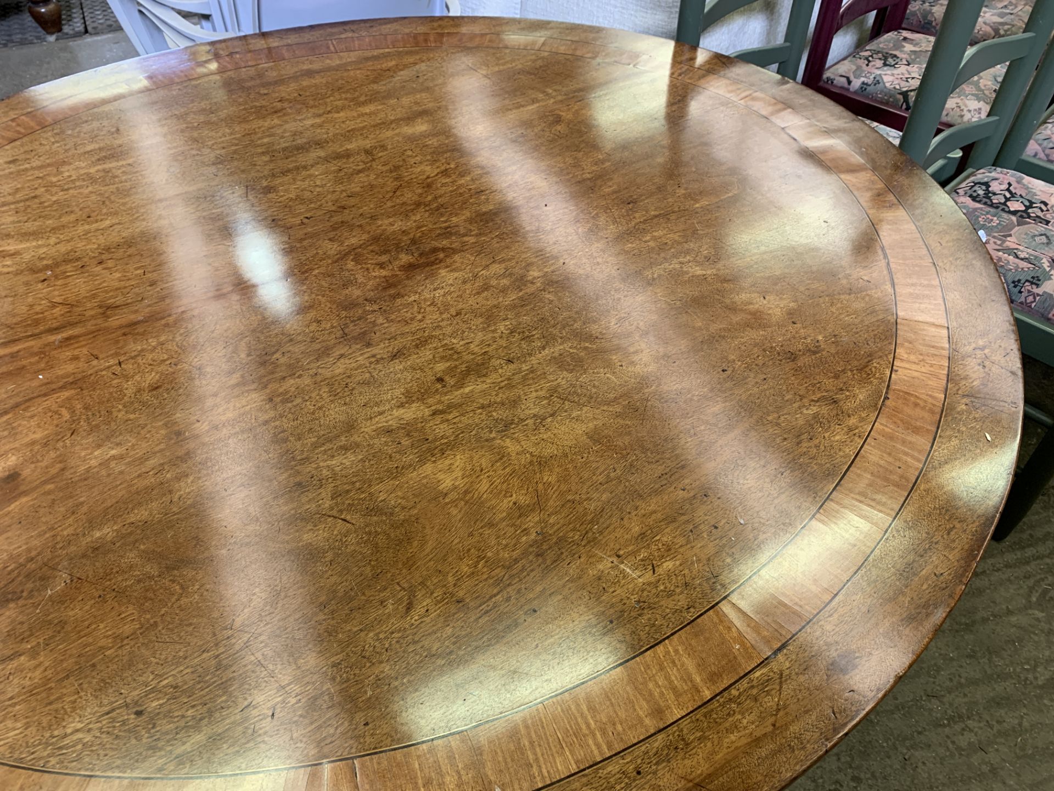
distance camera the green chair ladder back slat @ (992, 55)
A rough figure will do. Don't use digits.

one hundred eighty-seven centimetres

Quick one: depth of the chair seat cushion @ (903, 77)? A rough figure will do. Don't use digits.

two hundred fifty-eight centimetres

